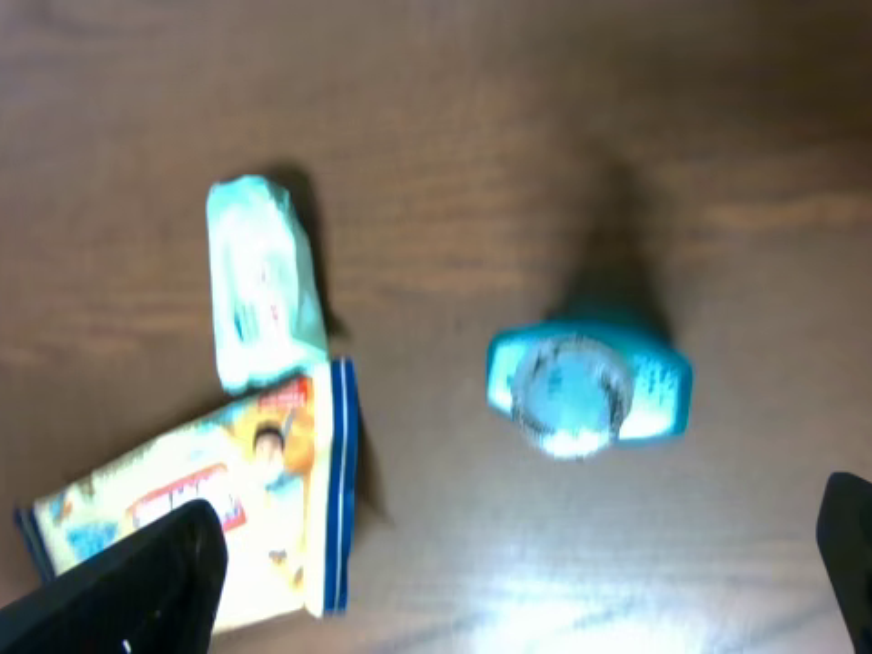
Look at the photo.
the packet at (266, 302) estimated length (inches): 4.7
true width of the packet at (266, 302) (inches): 2.4
